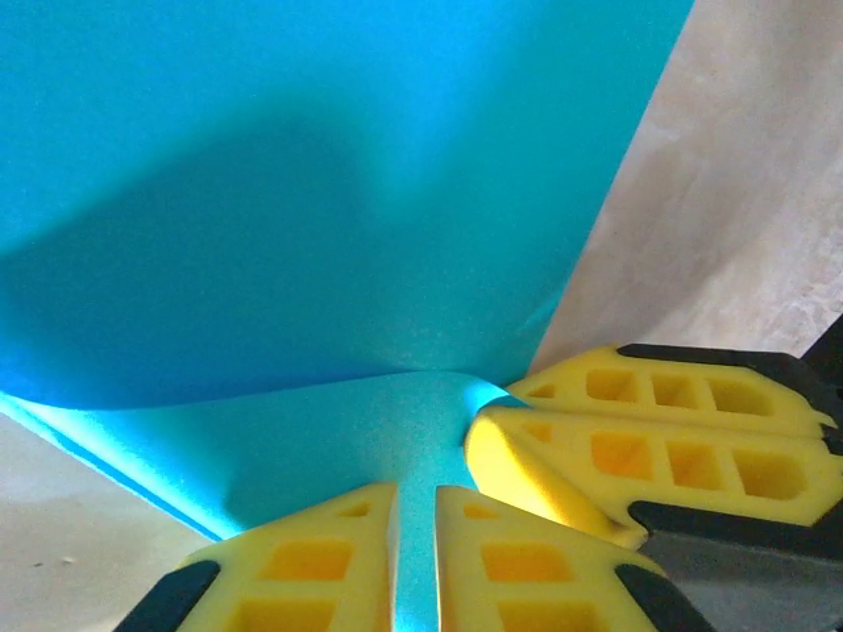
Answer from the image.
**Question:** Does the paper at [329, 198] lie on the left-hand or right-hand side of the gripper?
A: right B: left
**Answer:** B

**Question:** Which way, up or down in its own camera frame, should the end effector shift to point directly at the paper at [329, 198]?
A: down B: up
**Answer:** B

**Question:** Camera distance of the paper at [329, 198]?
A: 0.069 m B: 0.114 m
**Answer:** A

